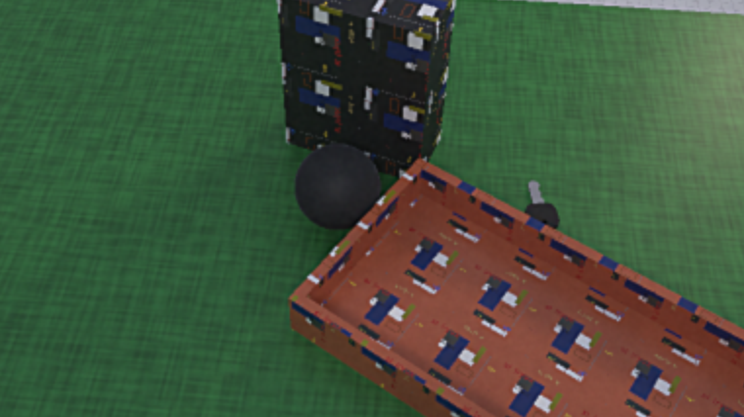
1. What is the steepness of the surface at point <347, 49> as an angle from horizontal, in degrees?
90
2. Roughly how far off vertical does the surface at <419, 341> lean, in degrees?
90
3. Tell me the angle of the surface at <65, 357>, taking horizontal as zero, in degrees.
0
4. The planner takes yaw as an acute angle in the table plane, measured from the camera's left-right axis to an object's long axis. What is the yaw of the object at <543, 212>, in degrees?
85
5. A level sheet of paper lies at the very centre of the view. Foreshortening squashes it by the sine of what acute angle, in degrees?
51
